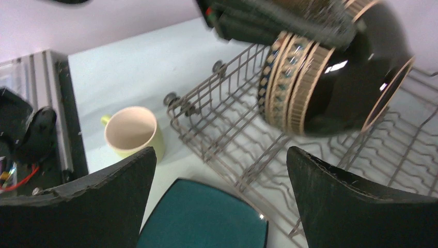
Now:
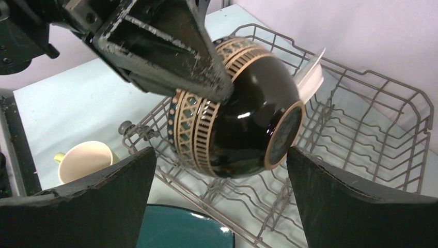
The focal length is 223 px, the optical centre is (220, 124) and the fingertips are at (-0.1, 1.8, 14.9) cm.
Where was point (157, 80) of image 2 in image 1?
[259, 21]
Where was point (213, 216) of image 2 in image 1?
[247, 200]
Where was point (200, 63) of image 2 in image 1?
[317, 1]
